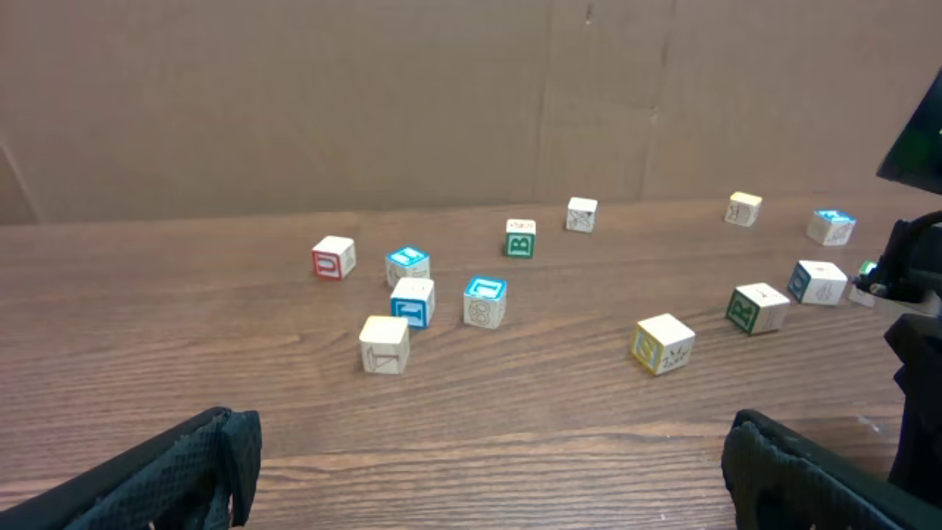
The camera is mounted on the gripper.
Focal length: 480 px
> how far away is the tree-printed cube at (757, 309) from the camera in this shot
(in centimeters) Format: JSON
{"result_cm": 38.4}
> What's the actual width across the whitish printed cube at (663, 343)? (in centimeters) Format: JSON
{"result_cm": 4.5}
